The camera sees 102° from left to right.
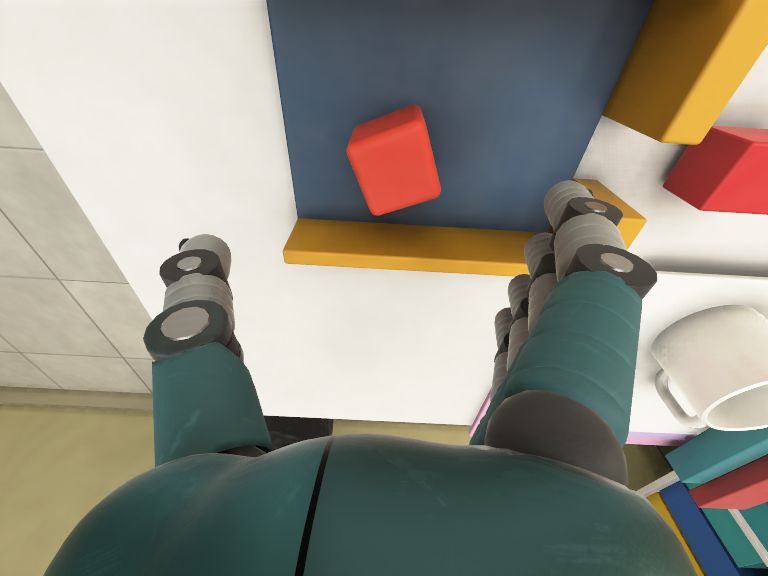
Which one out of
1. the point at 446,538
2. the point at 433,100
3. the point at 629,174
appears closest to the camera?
the point at 446,538

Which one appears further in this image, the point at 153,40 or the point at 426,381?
the point at 426,381

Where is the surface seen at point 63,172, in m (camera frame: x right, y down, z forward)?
(-0.237, -0.085, 0.228)

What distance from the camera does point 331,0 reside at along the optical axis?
6.30 inches

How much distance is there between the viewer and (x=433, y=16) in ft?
0.54

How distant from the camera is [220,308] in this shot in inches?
3.92

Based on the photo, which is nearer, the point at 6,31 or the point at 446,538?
the point at 446,538

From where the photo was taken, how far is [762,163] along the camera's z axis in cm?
17.0

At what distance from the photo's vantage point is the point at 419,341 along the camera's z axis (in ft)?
1.14

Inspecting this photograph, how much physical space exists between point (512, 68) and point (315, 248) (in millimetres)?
160

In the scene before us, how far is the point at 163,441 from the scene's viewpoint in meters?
0.07

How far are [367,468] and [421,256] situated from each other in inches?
7.29

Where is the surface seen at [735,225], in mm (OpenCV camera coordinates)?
(277, -49, 244)

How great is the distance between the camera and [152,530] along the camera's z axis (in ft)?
0.12

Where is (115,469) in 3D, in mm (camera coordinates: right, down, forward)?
(-1414, 956, 1630)

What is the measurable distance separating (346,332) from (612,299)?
0.961ft

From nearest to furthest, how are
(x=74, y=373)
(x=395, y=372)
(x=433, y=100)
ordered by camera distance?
(x=433, y=100), (x=395, y=372), (x=74, y=373)

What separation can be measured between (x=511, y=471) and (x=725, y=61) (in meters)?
0.20

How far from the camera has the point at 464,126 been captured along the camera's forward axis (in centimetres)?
19.7

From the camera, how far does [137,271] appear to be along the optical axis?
289mm

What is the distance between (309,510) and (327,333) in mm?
317

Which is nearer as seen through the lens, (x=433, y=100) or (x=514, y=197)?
(x=433, y=100)

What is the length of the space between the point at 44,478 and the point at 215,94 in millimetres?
2407
